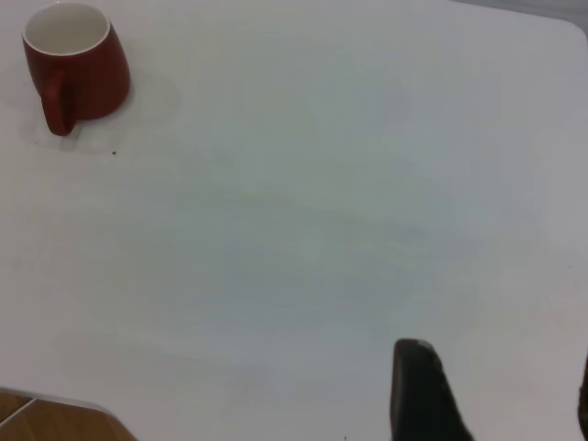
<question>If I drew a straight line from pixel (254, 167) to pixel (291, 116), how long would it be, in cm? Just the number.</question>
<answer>7.9</answer>
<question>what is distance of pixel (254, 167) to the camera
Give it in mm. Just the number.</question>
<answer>555</answer>
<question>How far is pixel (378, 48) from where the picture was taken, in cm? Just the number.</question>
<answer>65.2</answer>
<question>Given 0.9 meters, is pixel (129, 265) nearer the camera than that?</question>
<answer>Yes</answer>
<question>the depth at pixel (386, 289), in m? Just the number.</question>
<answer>0.491</answer>
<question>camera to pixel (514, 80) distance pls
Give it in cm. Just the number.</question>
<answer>63.3</answer>
